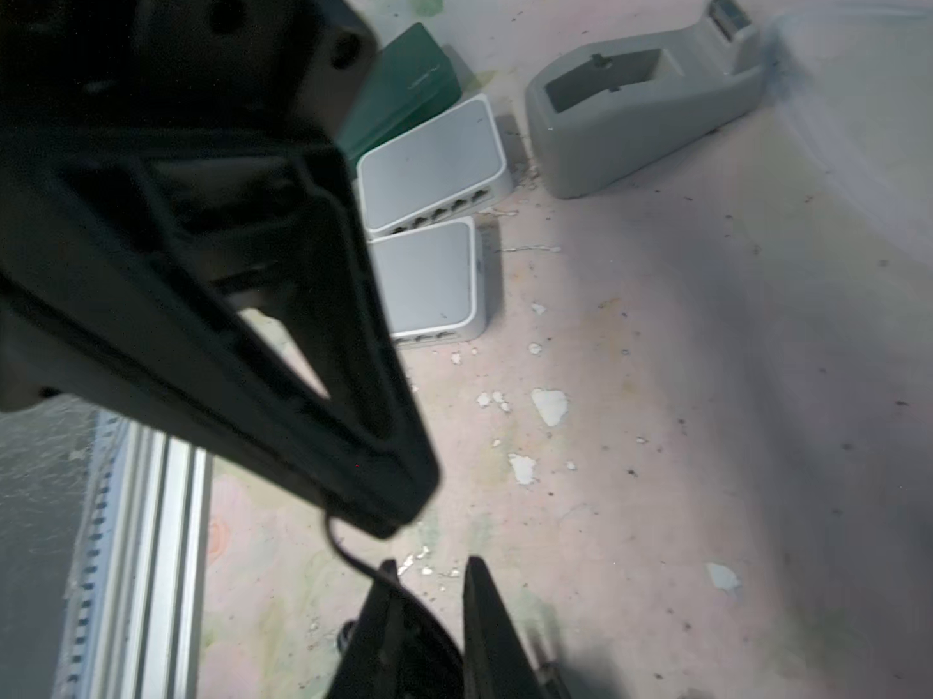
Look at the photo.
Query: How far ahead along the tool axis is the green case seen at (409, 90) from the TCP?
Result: 30.1 cm
